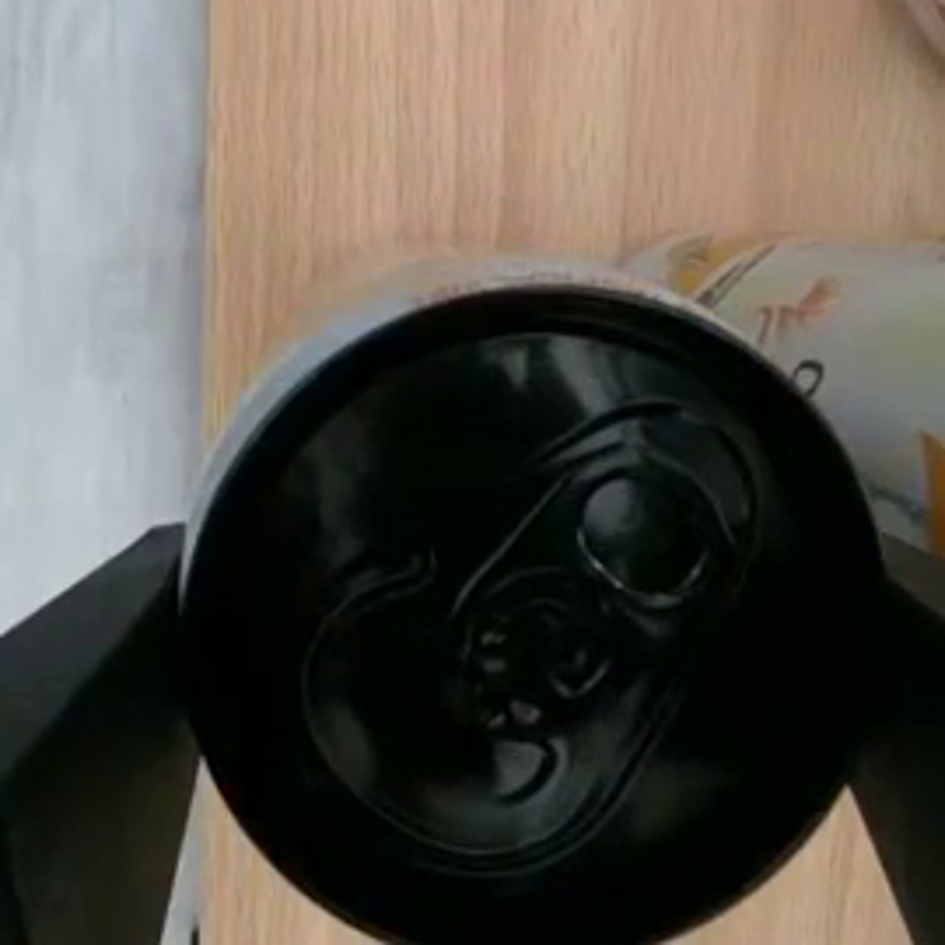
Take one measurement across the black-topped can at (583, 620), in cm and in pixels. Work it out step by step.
Physical size ≈ 5.7 cm
Endpoints: (183, 671), (885, 583)
Apparent size = √((885 - 183)² + (671 - 583)²) = 707 px
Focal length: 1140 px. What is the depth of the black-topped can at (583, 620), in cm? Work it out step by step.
Distance = focal length · physical size / apparent size = 1140 · 5.7 / 707 = 9.2 cm
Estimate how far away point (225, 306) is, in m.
0.234
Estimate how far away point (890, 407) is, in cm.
13.4
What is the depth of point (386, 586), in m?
0.091
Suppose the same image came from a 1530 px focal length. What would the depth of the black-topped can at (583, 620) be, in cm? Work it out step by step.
Distance = focal length · physical size / apparent size = 1530 · 5.7 / 707 = 12.3 cm
